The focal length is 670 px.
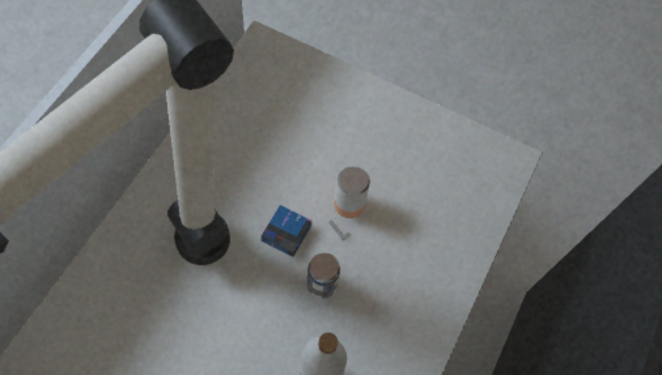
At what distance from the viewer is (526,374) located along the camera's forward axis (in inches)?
64.11

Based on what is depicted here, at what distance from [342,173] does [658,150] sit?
160.9 cm

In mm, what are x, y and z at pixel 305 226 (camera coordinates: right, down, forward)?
(-54, 82, 1393)

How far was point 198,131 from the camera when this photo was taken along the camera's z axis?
0.987 metres

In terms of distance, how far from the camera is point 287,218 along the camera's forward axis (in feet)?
4.587

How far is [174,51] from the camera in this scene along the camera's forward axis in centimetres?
81.6

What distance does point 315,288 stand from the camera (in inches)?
51.15

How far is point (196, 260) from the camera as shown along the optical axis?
1.342 metres

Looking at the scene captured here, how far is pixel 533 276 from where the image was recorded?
86.94 inches

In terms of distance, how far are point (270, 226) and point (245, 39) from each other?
0.517m

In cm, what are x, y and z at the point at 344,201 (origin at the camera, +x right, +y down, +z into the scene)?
(2.8, 3.0, 136.9)

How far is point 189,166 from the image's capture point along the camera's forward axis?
1067 mm

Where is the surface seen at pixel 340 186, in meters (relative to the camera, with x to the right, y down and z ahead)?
(0.019, -0.002, 1.337)

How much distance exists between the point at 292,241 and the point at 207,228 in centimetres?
19.7

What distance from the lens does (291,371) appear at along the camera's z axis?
1285mm

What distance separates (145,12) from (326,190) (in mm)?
702
